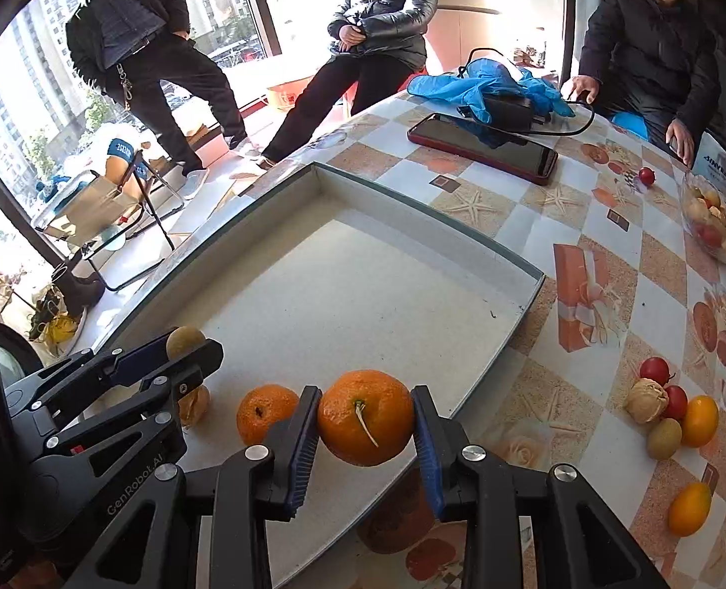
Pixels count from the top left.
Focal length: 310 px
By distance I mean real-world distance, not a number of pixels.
distance from pixel (x=287, y=94) to pixel (x=386, y=289) is roughly 67 in
Pixel (x=495, y=470) and pixel (x=628, y=272) are 9 in apart.
Relative to the camera, pixel (x=628, y=272) sits at a depth of 7 in.
The image puts pixel (x=446, y=297) at a depth of 8 in.
From the lens, pixel (x=386, y=289) is about 8 in away.
The distance between the lens and pixel (x=366, y=309) is 8 in.
The 3D distance between pixel (x=446, y=297) and pixel (x=366, y=309) comes to 2 in.
Pixel (x=415, y=493) appears at a camera distance of 5 in.
